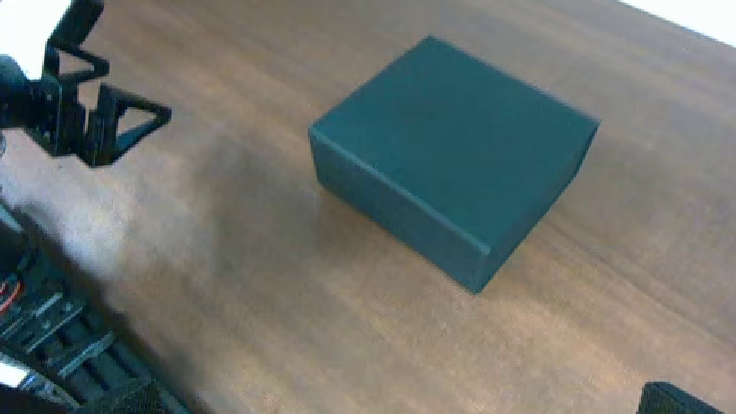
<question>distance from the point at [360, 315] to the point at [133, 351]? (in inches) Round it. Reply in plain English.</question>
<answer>The straight-line distance between the point at [360, 315] and the point at [133, 351] is 8in.</answer>
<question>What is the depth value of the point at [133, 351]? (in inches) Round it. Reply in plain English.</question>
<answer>From the lens, the point at [133, 351] is about 17in away.</answer>
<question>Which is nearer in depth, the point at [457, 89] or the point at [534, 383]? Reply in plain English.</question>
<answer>Of the point at [534, 383] and the point at [457, 89], the one nearer the lens is the point at [534, 383].</answer>
